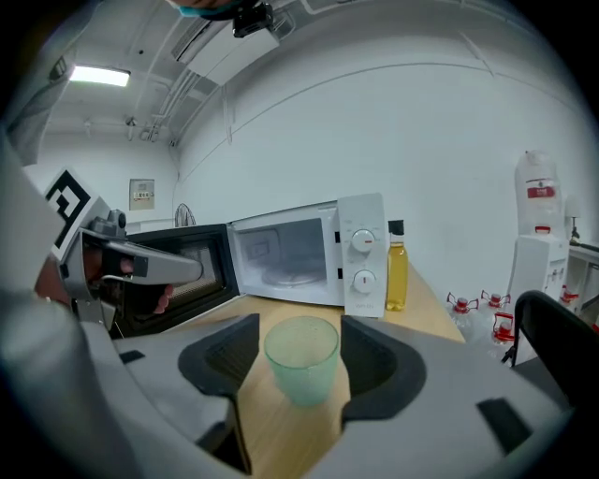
Prompt: Could you work out the distance between point (316, 259) and the yellow oil bottle at (396, 272)? Report lengths in centimeters. Use a full sentence.
Response: The distance separating point (316, 259) and the yellow oil bottle at (396, 272) is roughly 35.7cm.

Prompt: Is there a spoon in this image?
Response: No.

Prompt: Point to the white microwave.
Response: (300, 252)

